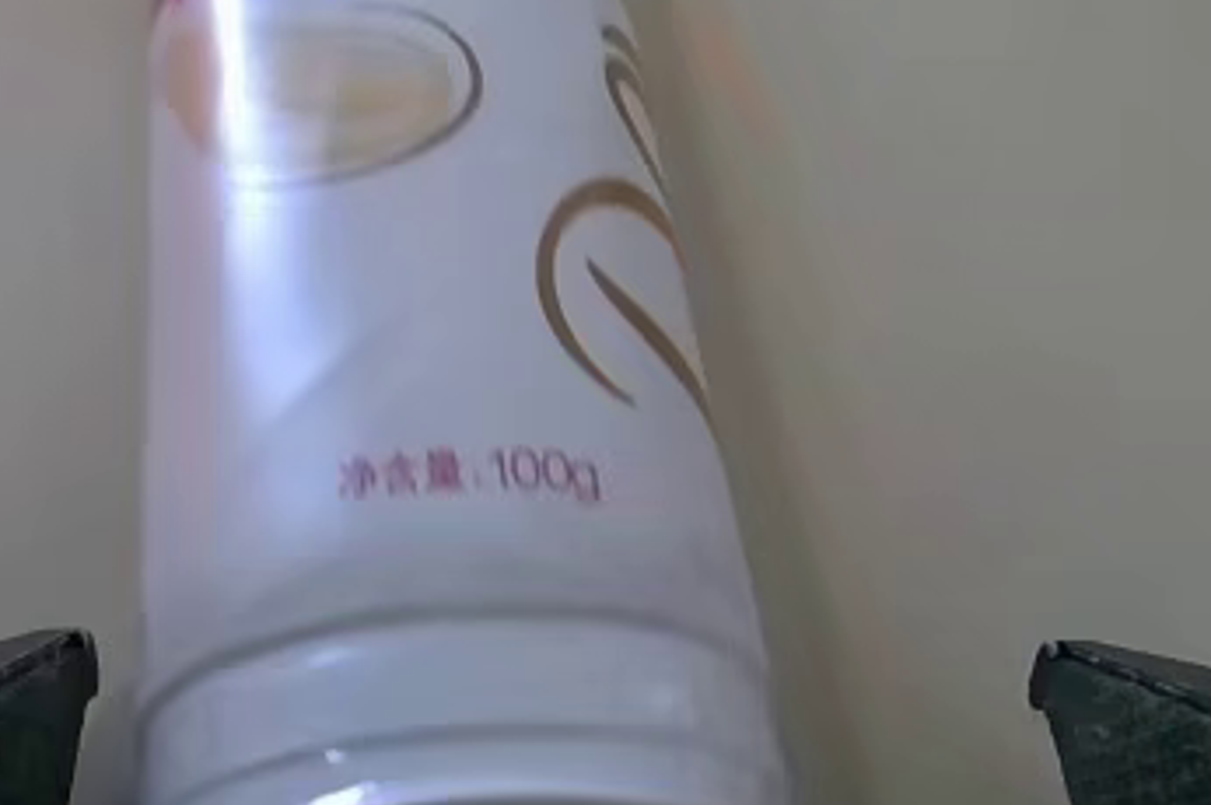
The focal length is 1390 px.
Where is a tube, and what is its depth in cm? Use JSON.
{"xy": [442, 400], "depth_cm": 9.4}
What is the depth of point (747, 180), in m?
0.139
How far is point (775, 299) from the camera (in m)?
0.132
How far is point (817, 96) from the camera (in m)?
0.146
